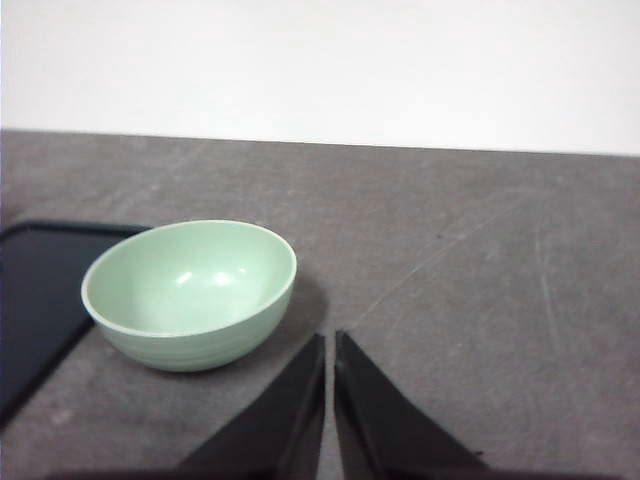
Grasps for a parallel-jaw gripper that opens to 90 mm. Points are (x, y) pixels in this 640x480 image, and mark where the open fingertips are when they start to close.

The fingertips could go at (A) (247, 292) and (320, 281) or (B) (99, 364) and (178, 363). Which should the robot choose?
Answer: A

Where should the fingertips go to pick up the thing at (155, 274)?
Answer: [[247, 306], [330, 292]]

